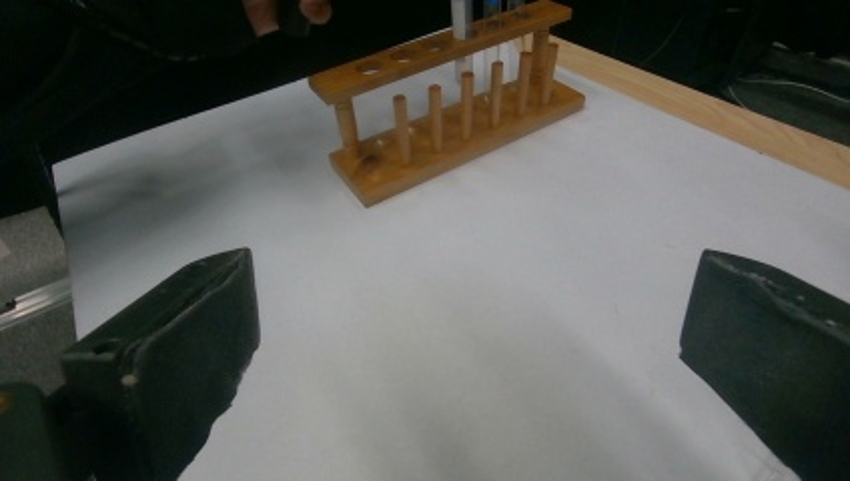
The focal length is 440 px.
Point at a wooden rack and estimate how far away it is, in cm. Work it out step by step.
Location: (385, 163)
Edges: (343, 139), (554, 67)
Span in pixels = sqrt((554 - 343)^2 + (139 - 67)^2) = 223 px
Physical span: about 19.3 cm
Distance from the camera = focal length * physical span / span in pixels = 440 * 19.3 / 223 = 38.1 cm
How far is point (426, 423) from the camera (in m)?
0.225
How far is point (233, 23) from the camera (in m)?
0.286
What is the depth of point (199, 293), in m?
0.069
